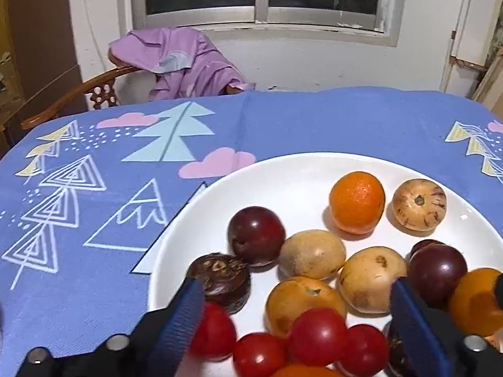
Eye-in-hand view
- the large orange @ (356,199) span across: 4.3 centimeters.
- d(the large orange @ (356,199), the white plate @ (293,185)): 6.5 centimeters.
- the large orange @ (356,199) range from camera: 21.6 centimeters.
